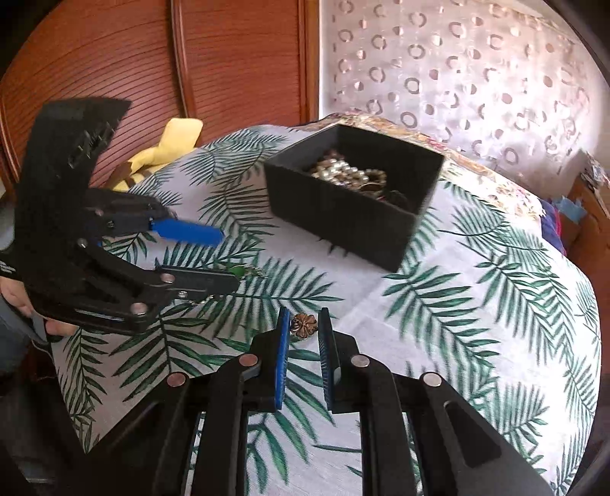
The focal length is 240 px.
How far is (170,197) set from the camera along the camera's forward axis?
257 mm

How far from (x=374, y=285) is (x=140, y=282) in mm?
150

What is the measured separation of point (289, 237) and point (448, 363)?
0.158 metres

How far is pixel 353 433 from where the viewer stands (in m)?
0.101

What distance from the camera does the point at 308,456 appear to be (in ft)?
0.306

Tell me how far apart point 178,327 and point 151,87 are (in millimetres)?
881

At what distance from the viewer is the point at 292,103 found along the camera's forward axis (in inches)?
43.44

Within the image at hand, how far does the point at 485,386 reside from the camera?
0.105 meters

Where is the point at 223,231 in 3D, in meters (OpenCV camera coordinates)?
(-0.075, -0.024, 0.208)

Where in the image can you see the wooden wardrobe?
[191,69]

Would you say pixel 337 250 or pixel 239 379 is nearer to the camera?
pixel 239 379

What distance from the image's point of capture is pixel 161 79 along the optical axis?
542 mm

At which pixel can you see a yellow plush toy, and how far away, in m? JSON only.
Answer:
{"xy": [168, 149], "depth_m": 0.507}

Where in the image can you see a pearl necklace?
[339,170]

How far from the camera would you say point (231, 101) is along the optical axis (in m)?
0.816

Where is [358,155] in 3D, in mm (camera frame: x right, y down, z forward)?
(63, -117, 247)

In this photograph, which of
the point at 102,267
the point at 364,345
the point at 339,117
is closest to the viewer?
the point at 102,267

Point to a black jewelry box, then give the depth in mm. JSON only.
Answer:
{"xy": [343, 214], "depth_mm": 163}

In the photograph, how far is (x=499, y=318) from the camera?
13.5 cm

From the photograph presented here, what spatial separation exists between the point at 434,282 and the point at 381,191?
0.350 feet

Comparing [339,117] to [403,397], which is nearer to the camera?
[403,397]

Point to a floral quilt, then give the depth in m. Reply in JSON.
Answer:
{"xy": [477, 168], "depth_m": 0.926}
